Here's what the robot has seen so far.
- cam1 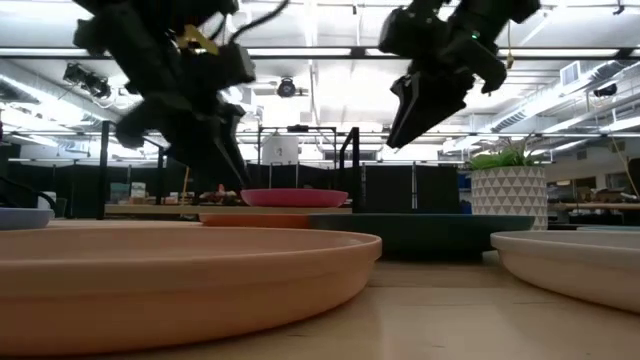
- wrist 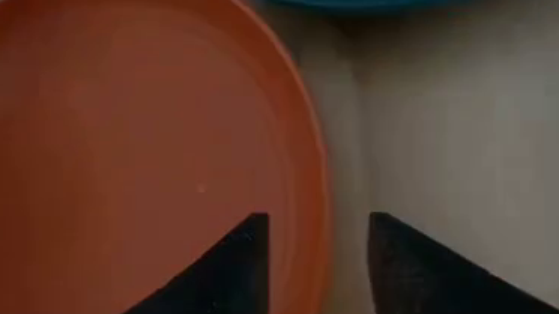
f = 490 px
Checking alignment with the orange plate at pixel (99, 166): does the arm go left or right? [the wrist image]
left

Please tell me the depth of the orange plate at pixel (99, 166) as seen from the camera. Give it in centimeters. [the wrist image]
~20.4 centimeters

